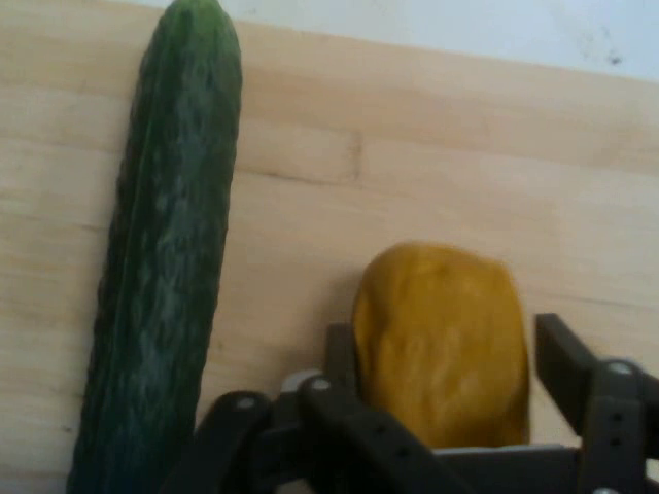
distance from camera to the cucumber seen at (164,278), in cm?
19.9cm
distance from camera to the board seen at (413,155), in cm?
25.7cm
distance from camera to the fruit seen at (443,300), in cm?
17.1cm
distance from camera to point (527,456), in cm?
11.0cm
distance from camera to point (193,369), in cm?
20.2cm
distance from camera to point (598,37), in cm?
28.5cm
